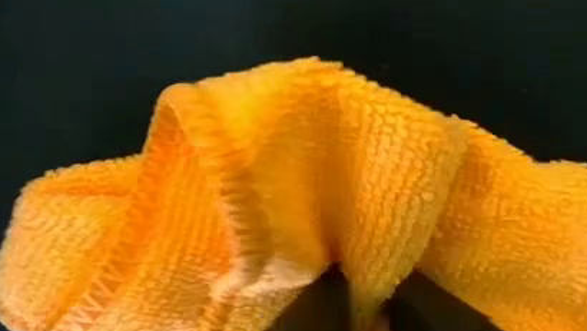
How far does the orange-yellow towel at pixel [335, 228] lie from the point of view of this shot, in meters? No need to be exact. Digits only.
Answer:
0.09
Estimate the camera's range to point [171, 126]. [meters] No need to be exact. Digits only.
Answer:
0.09
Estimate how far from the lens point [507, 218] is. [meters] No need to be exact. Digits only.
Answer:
0.09
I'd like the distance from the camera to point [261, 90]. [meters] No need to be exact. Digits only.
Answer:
0.08
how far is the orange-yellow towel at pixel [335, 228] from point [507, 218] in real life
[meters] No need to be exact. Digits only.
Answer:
0.03
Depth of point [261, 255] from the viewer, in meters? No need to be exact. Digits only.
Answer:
0.08
